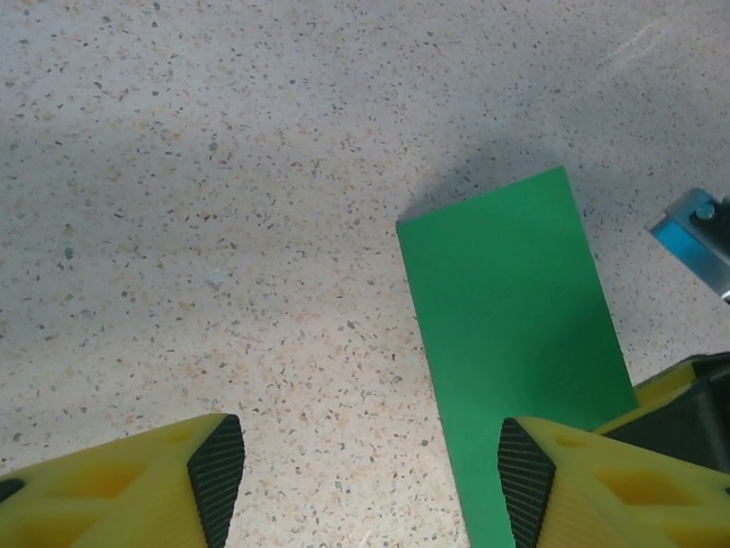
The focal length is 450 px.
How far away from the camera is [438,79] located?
11.60 inches

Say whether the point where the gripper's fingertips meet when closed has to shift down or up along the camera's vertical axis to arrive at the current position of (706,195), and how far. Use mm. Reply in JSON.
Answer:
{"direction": "up", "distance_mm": 62}

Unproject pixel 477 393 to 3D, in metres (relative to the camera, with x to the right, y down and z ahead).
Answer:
(0.057, 0.061, 0.226)

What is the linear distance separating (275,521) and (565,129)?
316 millimetres

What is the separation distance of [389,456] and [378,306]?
78 mm

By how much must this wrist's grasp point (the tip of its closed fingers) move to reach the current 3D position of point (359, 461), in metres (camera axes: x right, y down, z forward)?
(-0.004, 0.061, 0.130)

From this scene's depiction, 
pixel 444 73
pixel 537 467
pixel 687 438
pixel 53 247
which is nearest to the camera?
pixel 537 467

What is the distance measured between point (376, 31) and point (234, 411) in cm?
24.4

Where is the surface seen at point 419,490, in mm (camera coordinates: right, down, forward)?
(28, 113, 230)

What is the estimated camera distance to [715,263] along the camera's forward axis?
15.1cm

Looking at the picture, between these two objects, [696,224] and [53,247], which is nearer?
[696,224]

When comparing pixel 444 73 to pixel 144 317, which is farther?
pixel 444 73

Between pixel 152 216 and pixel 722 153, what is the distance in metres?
0.46

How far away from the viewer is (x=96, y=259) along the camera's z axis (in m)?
0.20

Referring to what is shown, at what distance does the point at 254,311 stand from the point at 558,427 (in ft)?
0.55

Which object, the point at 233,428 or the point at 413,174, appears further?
the point at 413,174

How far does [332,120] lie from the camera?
0.26 metres

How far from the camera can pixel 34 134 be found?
20.3cm

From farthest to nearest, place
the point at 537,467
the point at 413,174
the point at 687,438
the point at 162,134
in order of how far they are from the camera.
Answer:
the point at 413,174, the point at 162,134, the point at 687,438, the point at 537,467

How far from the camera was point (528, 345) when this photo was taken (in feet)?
0.70

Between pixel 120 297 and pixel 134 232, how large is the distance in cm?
3.1

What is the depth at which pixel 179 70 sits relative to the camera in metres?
0.23

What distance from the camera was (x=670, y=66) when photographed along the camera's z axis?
0.39m

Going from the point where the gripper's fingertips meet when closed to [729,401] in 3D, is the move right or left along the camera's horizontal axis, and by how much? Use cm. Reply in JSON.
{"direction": "right", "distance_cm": 11.3}

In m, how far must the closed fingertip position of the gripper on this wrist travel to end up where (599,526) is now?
0.05

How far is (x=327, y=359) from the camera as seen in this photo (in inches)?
8.99

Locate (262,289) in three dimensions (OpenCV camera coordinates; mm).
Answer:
(-52, 8, 225)
